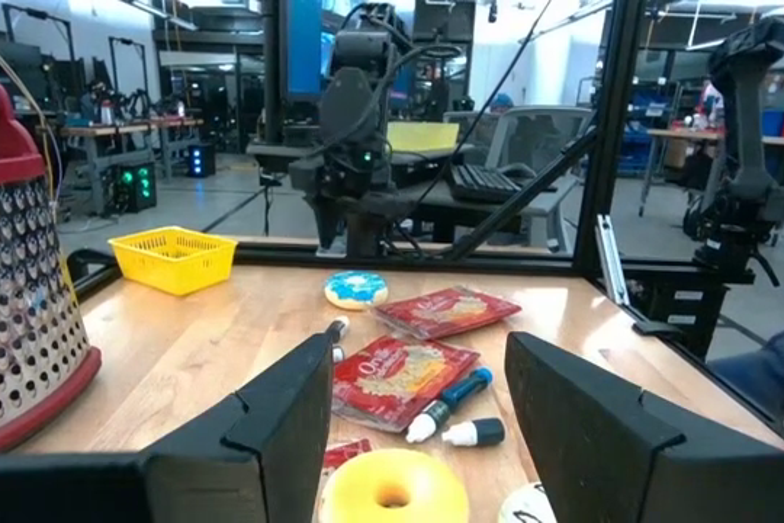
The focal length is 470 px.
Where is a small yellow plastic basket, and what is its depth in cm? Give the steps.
Pixel: (164, 263)
Edge pixels: (111, 245), (230, 273)
Size in pixels = sqrt((230 - 111)**2 + (273 - 245)**2) = 122 px
Actual size ~ 16.8 cm
Distance from the camera = focal length * actual size / size in pixels = 470 * 16.8 / 122 = 64.7 cm
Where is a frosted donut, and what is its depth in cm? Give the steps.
Pixel: (356, 288)
Edge pixels: (324, 291), (386, 291)
Size in pixels = 386 - 324 = 62 px
Actual size ~ 8.2 cm
Distance from the camera = focal length * actual size / size in pixels = 470 * 8.2 / 62 = 62.2 cm
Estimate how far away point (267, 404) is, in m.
0.071
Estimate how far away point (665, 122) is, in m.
4.616
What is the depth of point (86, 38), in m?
4.236
